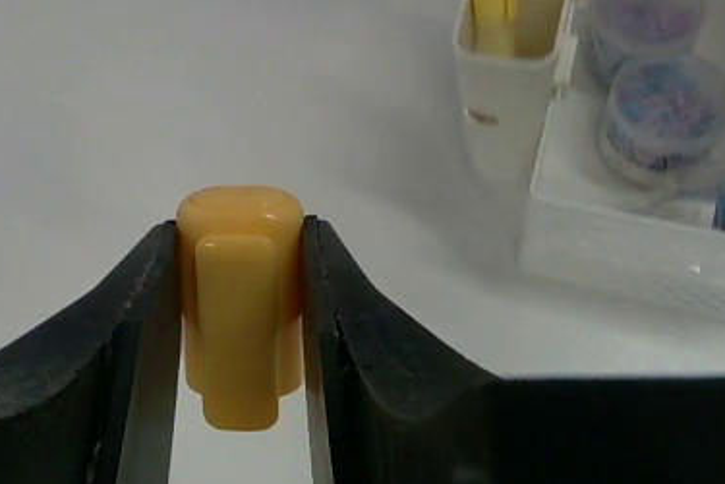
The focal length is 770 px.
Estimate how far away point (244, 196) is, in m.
0.137
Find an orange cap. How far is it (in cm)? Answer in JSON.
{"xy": [234, 332], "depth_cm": 13.5}
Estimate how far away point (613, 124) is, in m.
0.405
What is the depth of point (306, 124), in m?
0.495
